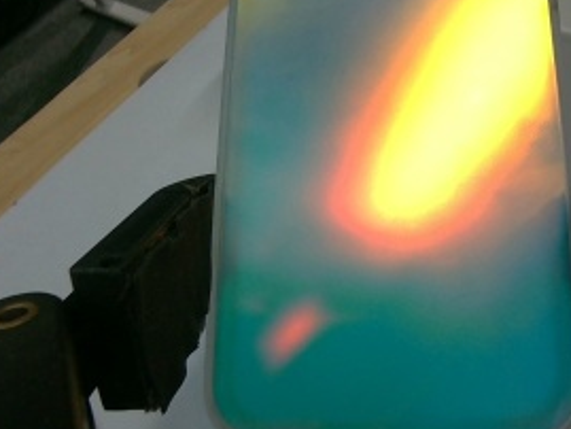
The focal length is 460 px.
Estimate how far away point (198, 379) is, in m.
0.221
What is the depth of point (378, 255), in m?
0.079
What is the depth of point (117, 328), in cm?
6.3
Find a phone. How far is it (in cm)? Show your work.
Position in the image: (398, 328)
Edge pixels: (217, 187), (567, 187)
Apparent span = 567 - 217 = 350 px
True span ~ 6.3 cm
Distance = focal length * true span / apparent span = 460 * 6.3 / 350 = 8.3 cm
